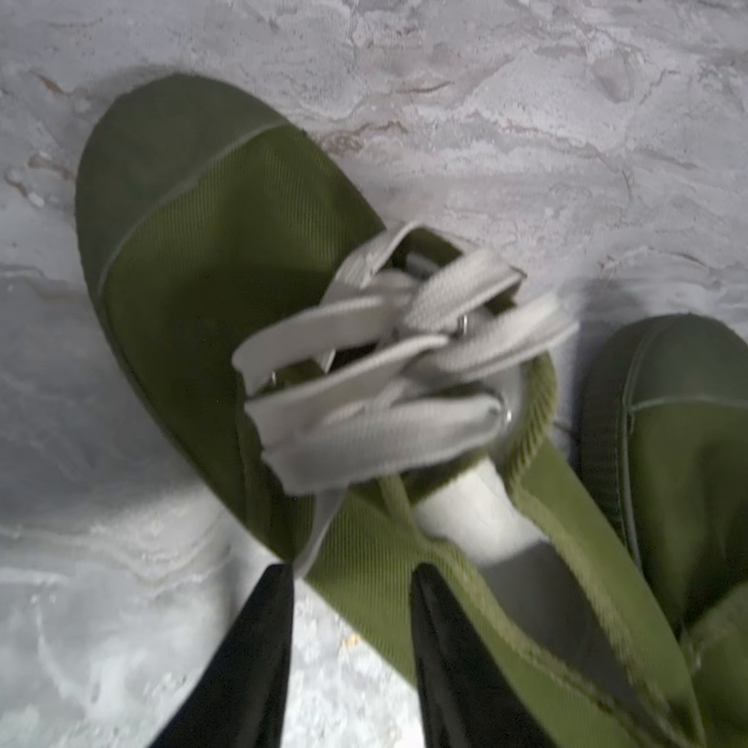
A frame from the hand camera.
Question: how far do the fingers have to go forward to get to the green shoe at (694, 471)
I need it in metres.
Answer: 0.059

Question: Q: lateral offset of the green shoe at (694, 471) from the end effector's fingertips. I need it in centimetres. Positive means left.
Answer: -12.7

